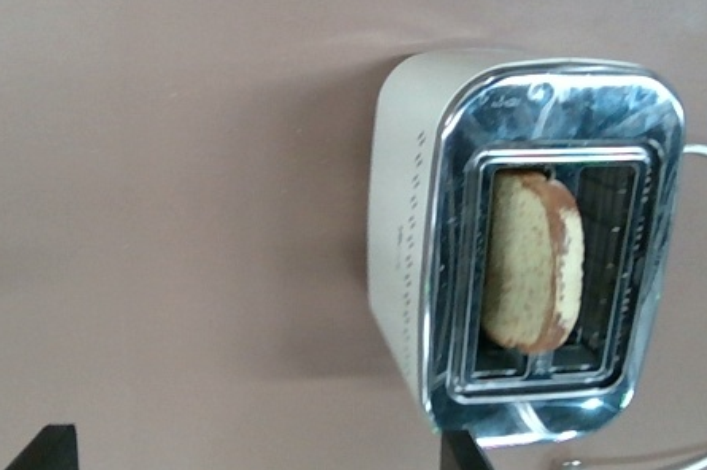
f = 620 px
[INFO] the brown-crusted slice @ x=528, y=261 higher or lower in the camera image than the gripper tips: Higher.
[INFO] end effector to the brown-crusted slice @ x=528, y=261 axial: 19.1 centimeters.
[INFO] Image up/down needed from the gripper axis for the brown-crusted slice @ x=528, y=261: Up.
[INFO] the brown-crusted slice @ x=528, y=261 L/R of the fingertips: Right.
